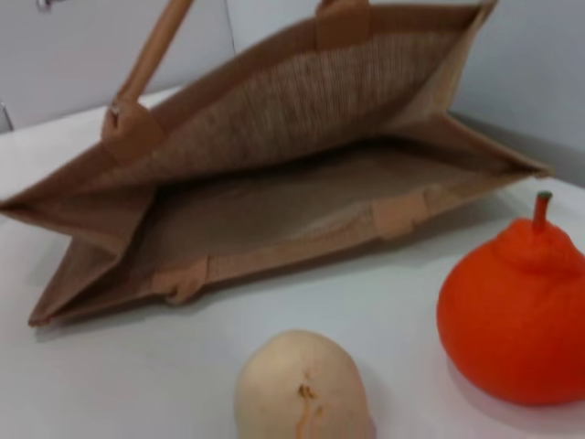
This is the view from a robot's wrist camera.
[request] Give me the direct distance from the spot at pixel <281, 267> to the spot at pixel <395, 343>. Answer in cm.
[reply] About 11.3 cm
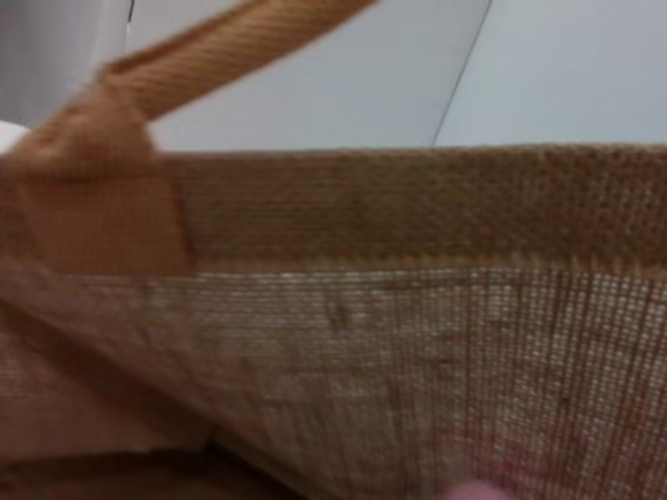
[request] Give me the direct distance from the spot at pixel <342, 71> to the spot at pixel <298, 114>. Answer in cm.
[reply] About 7.1 cm
